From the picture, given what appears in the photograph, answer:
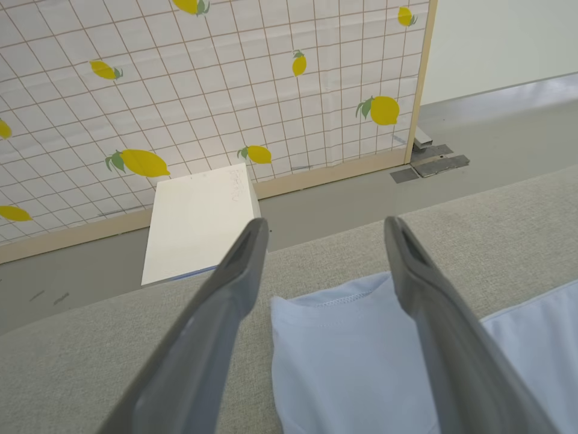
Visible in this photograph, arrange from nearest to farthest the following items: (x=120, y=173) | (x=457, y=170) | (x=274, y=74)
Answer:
1. (x=274, y=74)
2. (x=120, y=173)
3. (x=457, y=170)

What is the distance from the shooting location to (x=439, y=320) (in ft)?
0.22

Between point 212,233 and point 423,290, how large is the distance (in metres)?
0.57

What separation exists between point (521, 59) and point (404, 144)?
553 mm

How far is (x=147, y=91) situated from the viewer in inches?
22.90

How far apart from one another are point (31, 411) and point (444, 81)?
1124 millimetres

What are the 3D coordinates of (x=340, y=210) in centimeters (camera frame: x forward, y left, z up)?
(81.2, -14.4, 2.1)

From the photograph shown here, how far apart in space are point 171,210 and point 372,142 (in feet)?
1.76

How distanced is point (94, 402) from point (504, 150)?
1110 millimetres

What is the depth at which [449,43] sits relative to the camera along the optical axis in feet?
2.62

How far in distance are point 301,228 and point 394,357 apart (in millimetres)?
592

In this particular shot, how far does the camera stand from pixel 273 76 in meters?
0.61

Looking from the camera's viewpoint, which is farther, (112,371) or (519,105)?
(519,105)

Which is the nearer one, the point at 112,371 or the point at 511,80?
the point at 112,371

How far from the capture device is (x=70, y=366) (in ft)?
0.84

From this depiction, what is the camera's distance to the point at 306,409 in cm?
19.8

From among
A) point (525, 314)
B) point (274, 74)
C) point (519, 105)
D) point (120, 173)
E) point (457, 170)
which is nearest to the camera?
point (525, 314)

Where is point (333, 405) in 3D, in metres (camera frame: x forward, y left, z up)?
(0.196, -0.030, -0.126)

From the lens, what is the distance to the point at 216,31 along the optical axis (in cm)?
52.9

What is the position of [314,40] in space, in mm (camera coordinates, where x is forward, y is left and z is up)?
(568, -51, 355)

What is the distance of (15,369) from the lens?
10.50 inches

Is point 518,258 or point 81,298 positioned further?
point 81,298

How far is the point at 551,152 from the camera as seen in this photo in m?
0.83
